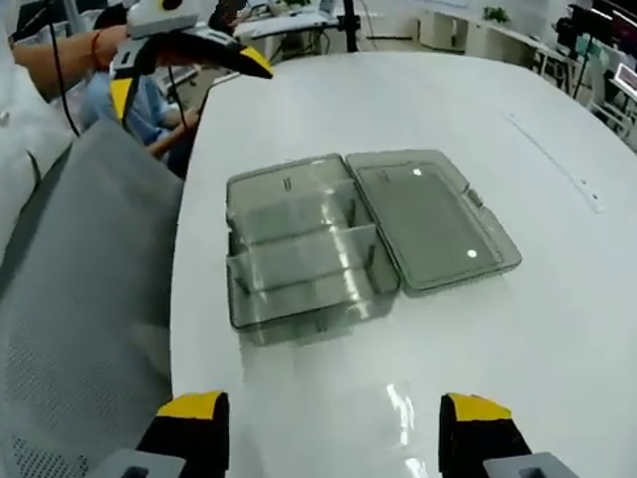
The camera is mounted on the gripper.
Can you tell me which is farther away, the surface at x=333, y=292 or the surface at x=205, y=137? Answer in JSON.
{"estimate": "surface at x=205, y=137"}

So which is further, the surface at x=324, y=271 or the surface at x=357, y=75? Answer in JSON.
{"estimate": "surface at x=357, y=75"}

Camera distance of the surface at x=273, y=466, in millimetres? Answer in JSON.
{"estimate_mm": 143}

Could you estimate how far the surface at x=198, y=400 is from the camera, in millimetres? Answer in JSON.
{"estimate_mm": 81}

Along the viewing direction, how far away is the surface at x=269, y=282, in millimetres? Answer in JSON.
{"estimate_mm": 234}

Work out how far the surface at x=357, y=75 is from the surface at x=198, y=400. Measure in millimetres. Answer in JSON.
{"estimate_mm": 655}

